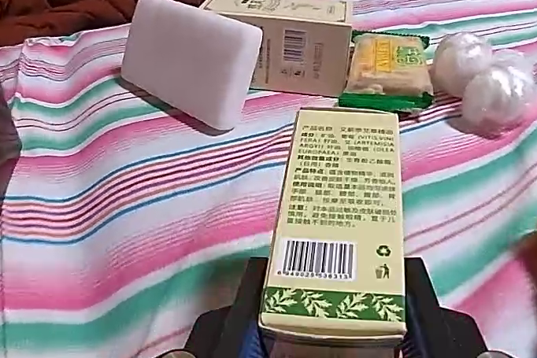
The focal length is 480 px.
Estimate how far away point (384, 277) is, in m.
0.10
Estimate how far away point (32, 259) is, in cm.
16.9
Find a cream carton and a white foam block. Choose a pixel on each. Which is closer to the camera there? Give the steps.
Cream carton: pixel (334, 293), depth ~ 9.8 cm
White foam block: pixel (185, 56), depth ~ 25.8 cm
Compare the depths: 9.8 < 25.8
Closer to the camera: cream carton
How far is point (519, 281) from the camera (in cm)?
18.0
